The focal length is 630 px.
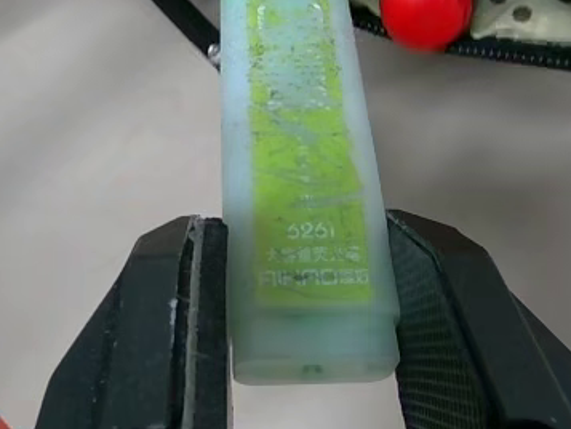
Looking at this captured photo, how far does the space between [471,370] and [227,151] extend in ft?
0.170

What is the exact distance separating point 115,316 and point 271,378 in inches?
1.14

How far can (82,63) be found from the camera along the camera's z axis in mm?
222

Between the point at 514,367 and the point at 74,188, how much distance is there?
171 mm

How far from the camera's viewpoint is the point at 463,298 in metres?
0.072

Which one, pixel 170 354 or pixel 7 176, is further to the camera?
pixel 7 176

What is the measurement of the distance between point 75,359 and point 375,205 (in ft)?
0.161

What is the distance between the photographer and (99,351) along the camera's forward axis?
65 mm

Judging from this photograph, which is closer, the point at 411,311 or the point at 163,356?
the point at 163,356

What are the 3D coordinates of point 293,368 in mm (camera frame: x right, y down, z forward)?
(1, 21, 87)

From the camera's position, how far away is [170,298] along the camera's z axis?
0.229ft

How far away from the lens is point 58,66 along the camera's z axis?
0.224m

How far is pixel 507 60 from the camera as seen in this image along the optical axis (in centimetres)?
14.4

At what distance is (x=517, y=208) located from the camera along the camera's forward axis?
0.175m

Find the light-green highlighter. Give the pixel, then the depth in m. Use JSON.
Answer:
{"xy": [295, 108], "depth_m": 0.102}

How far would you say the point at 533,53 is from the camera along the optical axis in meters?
0.140

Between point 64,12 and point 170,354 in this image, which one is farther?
point 64,12

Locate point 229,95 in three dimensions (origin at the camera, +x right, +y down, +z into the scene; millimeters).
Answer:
(-10, -20, 106)

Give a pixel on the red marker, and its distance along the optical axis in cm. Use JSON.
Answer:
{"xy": [426, 2], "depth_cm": 12.7}
